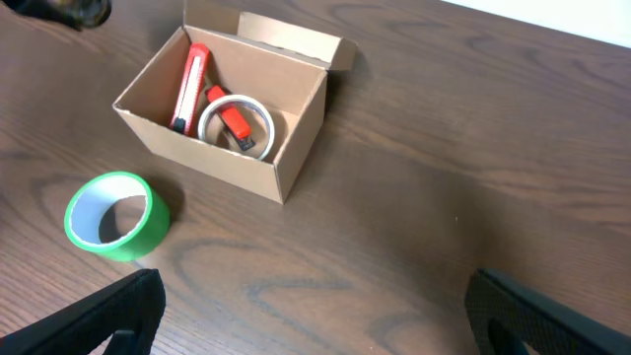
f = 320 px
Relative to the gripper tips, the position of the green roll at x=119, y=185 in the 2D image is higher.
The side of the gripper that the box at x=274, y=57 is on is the left.
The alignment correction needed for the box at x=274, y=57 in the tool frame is 4.7 centimeters to the left and 4.2 centimeters up.
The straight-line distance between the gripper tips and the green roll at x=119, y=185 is 35.4 centimeters.
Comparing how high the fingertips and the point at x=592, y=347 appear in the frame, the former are higher.
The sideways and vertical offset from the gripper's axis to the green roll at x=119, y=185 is 22.6 centimeters to the left and 9.2 centimeters down.
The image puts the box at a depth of 37.7 centimeters.
